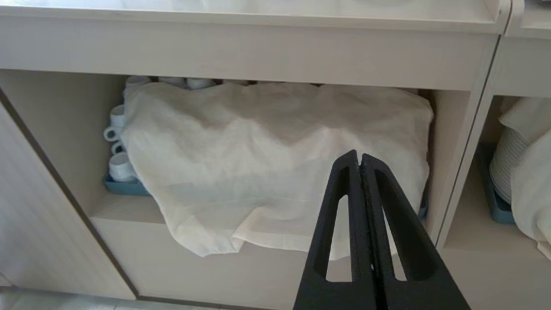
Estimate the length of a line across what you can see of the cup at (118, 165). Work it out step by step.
Physical span ~ 7.1 cm
Edges: (114, 155), (126, 181)
Span in pixels = sqrt((126 - 114)**2 + (181 - 155)**2) = 29 px
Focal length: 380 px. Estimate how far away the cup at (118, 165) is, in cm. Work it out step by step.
Depth = focal length * physical span / span in pixels = 380 * 7.1 / 29 = 93.0 cm
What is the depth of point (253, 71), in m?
0.597
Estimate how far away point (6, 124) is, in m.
0.716
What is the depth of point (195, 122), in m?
0.880
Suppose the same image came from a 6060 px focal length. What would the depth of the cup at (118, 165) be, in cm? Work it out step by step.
Depth = focal length * physical span / span in pixels = 6060 * 7.1 / 29 = 1483.7 cm
